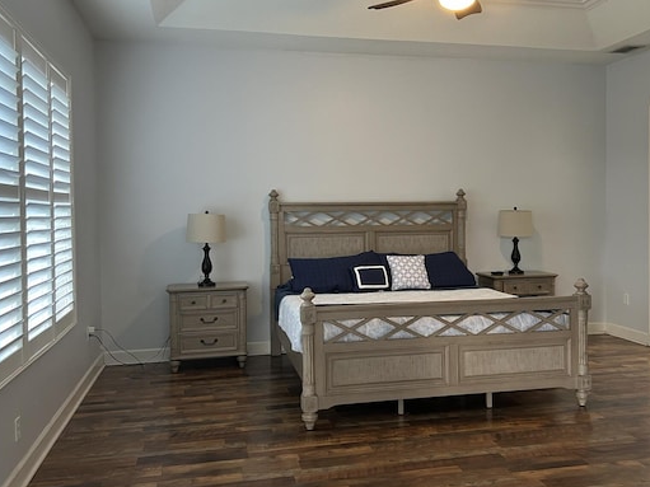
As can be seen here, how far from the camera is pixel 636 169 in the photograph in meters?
6.44

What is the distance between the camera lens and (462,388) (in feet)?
13.9

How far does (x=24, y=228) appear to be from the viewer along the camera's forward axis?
341cm

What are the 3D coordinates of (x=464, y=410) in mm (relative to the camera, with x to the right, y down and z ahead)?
(973, 1157, 4388)

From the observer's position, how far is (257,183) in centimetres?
616

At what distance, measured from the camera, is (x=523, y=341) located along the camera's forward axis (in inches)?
170

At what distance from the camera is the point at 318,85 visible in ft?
20.4

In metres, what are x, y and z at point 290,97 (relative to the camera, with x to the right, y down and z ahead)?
(-0.33, -1.43, 6.17)

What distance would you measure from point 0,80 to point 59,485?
6.62 feet

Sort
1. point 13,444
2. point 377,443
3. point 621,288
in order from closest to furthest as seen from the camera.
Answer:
point 13,444
point 377,443
point 621,288

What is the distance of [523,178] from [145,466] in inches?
190

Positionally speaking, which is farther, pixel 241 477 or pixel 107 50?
pixel 107 50

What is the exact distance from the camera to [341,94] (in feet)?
20.5

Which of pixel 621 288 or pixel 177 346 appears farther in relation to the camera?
pixel 621 288

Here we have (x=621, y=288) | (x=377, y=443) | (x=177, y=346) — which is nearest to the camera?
(x=377, y=443)

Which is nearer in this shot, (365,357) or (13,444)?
(13,444)

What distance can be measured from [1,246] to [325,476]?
6.39 ft

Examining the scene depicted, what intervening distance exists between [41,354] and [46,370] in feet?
0.72

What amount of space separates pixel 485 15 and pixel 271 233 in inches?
113

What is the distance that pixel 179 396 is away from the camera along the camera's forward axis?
4868 mm

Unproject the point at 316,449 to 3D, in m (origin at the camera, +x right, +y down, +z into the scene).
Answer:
(-0.05, 1.19, 3.70)

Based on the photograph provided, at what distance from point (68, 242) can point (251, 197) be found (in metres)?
2.00

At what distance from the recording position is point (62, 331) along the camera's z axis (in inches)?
170
